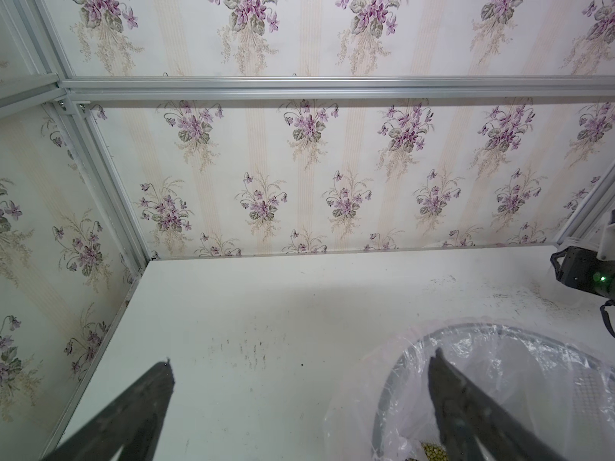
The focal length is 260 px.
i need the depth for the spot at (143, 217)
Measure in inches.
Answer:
approx. 23.6 in
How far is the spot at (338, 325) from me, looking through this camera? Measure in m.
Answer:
approx. 0.532 m
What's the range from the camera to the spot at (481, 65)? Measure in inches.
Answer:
approx. 20.1 in
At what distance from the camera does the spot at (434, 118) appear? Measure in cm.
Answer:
approx. 56.2 cm
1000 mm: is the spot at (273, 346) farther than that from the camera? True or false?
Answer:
false
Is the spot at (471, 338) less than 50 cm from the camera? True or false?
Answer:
true
